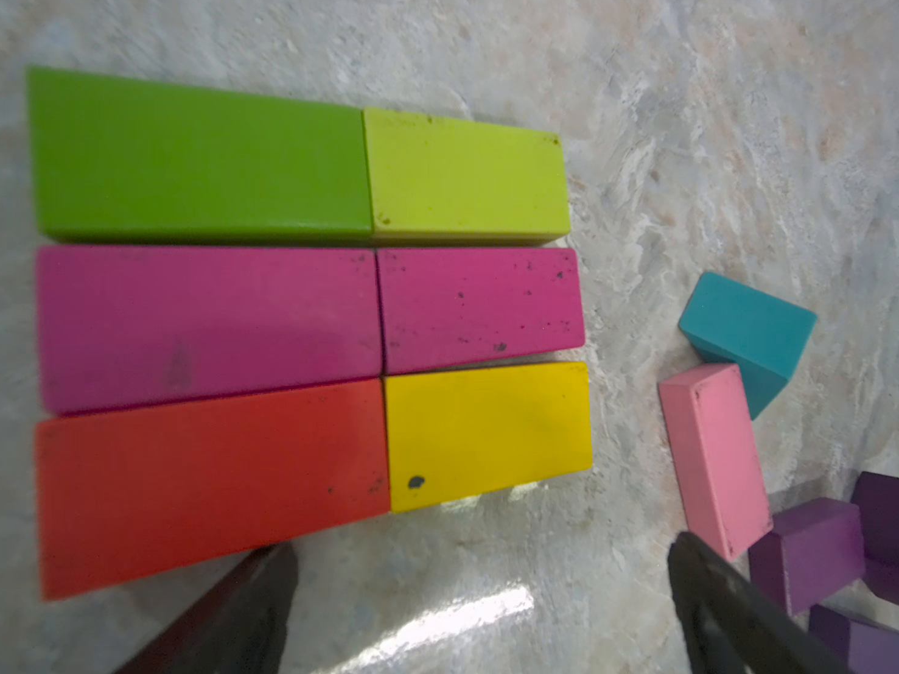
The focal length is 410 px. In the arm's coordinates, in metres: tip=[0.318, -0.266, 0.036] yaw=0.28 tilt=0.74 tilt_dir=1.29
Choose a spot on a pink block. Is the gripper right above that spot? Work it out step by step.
Pink block: pixel (716, 457)
Spot straight below the gripper: (449, 517)
Offset right in the picture: about 0.093 m
Offset up in the picture: about 0.010 m
Picture right, in the arm's axes = (cos(yaw), sin(yaw)) = (cos(0.28), sin(0.28)) = (0.961, 0.276)
Picture up, in the arm's axes = (-sin(yaw), cos(yaw)) = (-0.276, 0.961)
Move = offset right * picture right + offset up * picture up = 0.093 * (0.961, 0.276) + 0.010 * (-0.276, 0.961) = (0.087, 0.035) m
Target = tip + move = (0.318, -0.266) + (0.087, 0.035) = (0.405, -0.231) m
Length of the move = sqrt(0.087^2 + 0.035^2) = 0.094 m
Lined up (within 0.02 m)? 0.094 >= 0.02, so no
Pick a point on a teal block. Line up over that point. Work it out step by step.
Teal block: pixel (743, 330)
Spot straight below the gripper: (449, 517)
Offset right in the picture: about 0.113 m
Offset up in the picture: about 0.053 m
Picture right, in the arm's axes = (cos(yaw), sin(yaw)) = (cos(0.28), sin(0.28)) = (0.961, 0.276)
Picture up, in the arm's axes = (-sin(yaw), cos(yaw)) = (-0.276, 0.961)
Move = offset right * picture right + offset up * picture up = 0.113 * (0.961, 0.276) + 0.053 * (-0.276, 0.961) = (0.094, 0.082) m
Target = tip + move = (0.318, -0.266) + (0.094, 0.082) = (0.412, -0.184) m
Length of the move = sqrt(0.094^2 + 0.082^2) = 0.125 m
Lined up before the move (within 0.02 m)? 0.125 >= 0.02, so no
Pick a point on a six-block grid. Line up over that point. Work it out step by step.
Six-block grid: pixel (302, 299)
Spot straight below the gripper: (449, 517)
Offset right in the picture: about -0.042 m
Offset up in the picture: about 0.053 m
Picture right, in the arm's axes = (cos(yaw), sin(yaw)) = (cos(0.28), sin(0.28)) = (0.961, 0.276)
Picture up, in the arm's axes = (-sin(yaw), cos(yaw)) = (-0.276, 0.961)
Move = offset right * picture right + offset up * picture up = -0.042 * (0.961, 0.276) + 0.053 * (-0.276, 0.961) = (-0.055, 0.039) m
Target = tip + move = (0.318, -0.266) + (-0.055, 0.039) = (0.263, -0.227) m
Length of the move = sqrt((-0.055)^2 + 0.039^2) = 0.067 m
Lined up before the move (within 0.02 m)? 0.067 >= 0.02, so no
